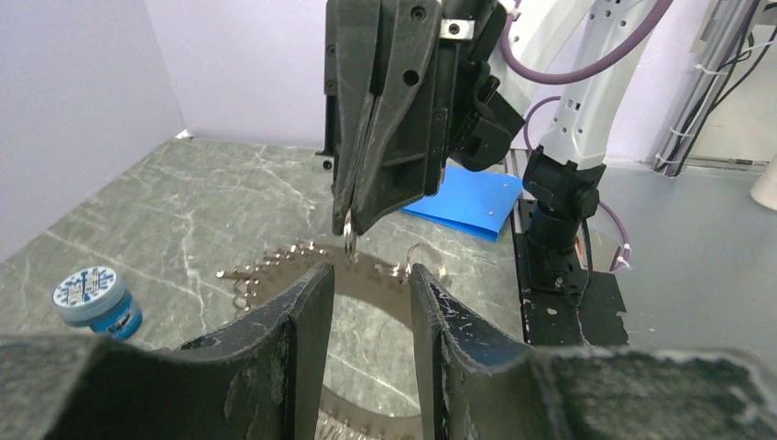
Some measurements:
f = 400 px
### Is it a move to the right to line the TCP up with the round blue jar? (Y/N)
N

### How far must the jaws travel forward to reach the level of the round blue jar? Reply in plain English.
Counting only the direction the gripper points, the round blue jar is ahead of the jaw tips by 10.7 centimetres.

